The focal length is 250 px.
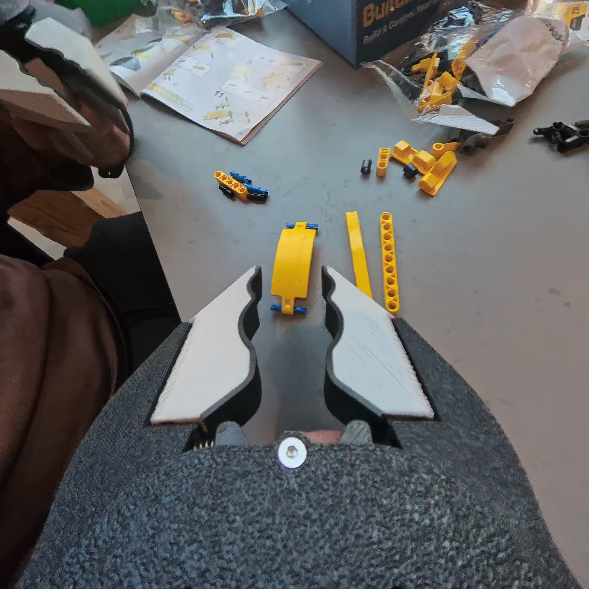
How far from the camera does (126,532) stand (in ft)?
0.14

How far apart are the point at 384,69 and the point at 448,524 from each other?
28.2cm

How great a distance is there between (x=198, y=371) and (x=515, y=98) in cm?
24.1

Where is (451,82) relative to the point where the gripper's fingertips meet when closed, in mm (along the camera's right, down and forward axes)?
(123, -151, 40)

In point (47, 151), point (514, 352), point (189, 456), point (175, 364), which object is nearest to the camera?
point (189, 456)

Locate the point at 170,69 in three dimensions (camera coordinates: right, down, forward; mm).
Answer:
(-145, -263, 289)

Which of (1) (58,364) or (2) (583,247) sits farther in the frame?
(1) (58,364)

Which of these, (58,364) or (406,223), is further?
(58,364)

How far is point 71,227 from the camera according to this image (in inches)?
33.85

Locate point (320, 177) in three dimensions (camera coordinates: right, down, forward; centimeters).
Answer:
(2.2, -9.6, 20.4)

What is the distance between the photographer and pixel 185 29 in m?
0.31

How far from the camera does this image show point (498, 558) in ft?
0.13

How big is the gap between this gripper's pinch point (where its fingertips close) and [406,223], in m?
0.09

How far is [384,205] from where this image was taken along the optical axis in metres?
0.18

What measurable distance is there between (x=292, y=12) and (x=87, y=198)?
2.994 ft

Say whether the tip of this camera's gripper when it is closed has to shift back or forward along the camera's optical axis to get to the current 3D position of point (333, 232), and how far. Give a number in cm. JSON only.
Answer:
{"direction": "forward", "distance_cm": 3.1}

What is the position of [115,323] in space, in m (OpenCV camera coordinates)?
(-0.213, 0.035, 0.294)

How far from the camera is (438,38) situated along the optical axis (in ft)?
0.67

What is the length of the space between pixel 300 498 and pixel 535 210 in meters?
0.21

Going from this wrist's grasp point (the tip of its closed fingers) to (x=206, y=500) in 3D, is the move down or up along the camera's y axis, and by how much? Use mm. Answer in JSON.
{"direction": "down", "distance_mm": 51}

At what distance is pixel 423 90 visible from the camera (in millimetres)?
201

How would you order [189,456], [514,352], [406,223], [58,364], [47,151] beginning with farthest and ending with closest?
[47,151] → [58,364] → [406,223] → [514,352] → [189,456]

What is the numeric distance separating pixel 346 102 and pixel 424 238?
0.519ft

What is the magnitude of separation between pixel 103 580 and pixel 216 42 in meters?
0.43

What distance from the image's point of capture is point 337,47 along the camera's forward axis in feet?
0.82

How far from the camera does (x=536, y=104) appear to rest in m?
0.19
